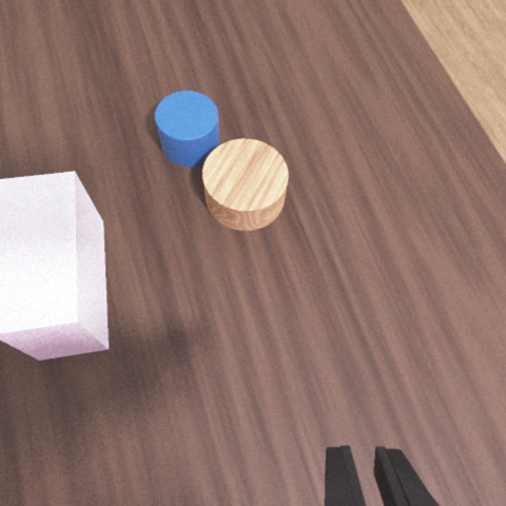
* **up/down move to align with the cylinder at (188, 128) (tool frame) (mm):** up: 92
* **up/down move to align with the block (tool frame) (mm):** up: 25
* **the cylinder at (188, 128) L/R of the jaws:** left
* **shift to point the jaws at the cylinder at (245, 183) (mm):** left: 37 / up: 60
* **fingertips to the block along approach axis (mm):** 103
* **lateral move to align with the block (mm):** left: 119
